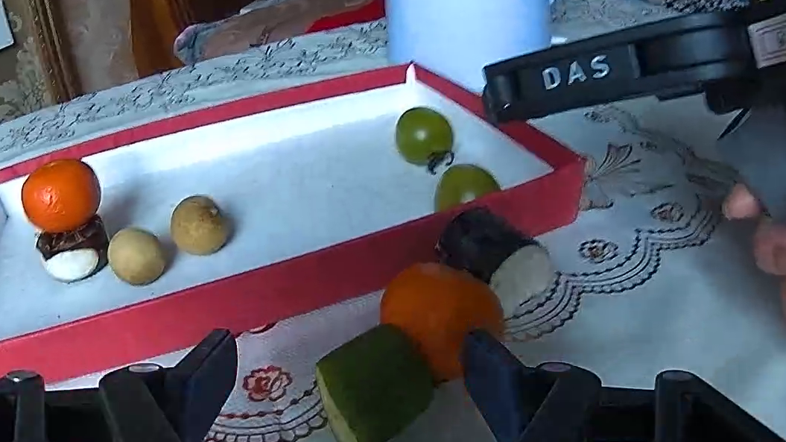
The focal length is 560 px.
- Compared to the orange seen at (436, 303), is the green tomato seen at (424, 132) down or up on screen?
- Up
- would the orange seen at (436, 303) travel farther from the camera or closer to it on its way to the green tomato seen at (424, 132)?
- Farther
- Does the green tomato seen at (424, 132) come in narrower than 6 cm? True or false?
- True
